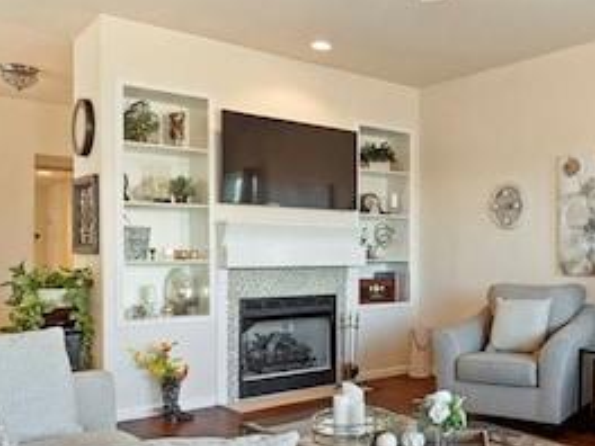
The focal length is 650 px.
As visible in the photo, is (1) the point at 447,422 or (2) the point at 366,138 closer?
(1) the point at 447,422

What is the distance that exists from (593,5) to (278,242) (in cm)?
295

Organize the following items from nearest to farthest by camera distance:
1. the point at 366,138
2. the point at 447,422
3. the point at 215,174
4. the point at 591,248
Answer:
the point at 447,422, the point at 591,248, the point at 215,174, the point at 366,138

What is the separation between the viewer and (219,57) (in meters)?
5.29

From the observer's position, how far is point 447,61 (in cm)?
530

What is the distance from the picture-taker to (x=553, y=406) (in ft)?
12.3

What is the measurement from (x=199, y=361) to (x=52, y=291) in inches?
42.8

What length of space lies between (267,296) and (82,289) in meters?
1.29

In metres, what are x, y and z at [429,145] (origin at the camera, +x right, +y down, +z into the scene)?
(1.27, -0.74, 6.12)

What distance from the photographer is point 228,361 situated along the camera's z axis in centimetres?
523

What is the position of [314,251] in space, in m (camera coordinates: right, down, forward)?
(0.18, 0.24, 5.55)

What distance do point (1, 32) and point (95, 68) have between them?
0.94 m

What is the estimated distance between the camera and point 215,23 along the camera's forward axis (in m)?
4.85

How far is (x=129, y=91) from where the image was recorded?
511 cm

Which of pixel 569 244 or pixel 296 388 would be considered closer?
pixel 569 244

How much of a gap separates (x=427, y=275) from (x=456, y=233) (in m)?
0.57

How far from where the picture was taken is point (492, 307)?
469cm

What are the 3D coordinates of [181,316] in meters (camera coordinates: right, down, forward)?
(-0.79, 0.70, 5.14)

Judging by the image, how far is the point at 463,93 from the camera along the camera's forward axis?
18.8 ft

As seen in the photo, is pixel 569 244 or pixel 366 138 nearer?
pixel 569 244

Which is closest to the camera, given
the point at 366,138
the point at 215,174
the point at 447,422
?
the point at 447,422

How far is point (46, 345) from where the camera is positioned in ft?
9.57

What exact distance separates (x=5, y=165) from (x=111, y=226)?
11.0 feet
